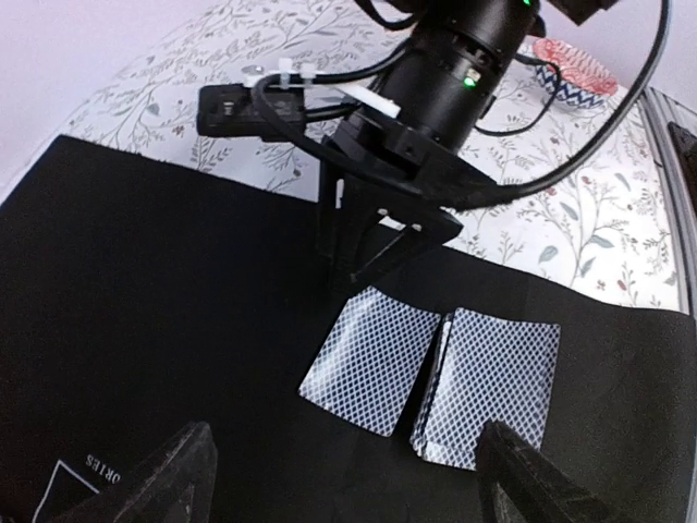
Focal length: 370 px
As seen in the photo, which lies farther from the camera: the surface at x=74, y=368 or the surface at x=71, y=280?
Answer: The surface at x=71, y=280
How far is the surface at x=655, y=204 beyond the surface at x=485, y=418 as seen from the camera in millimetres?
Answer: About 123 millimeters
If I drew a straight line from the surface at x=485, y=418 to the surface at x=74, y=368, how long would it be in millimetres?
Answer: About 273 millimeters
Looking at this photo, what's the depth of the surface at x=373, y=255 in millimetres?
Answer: About 216 millimeters
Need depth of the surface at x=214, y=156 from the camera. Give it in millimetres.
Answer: About 313 millimeters
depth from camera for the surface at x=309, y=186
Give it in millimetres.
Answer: About 295 millimeters
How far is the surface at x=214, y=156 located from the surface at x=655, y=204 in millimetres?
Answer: About 461 millimeters
